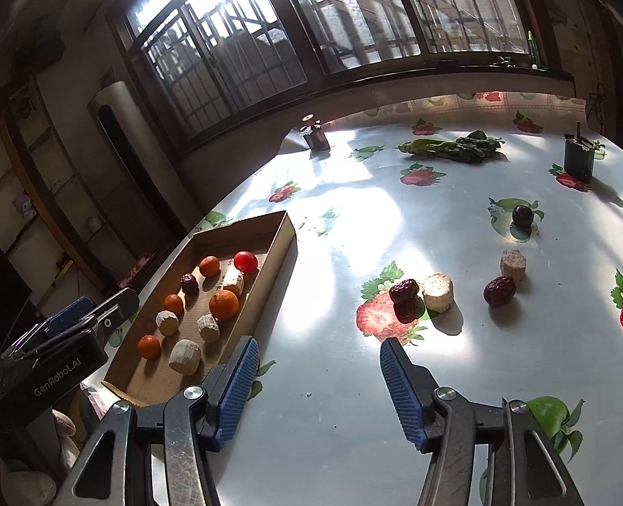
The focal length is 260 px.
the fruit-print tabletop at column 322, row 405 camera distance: 0.18 m
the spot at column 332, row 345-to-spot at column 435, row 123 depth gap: 0.32 m
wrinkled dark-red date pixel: column 404, row 298
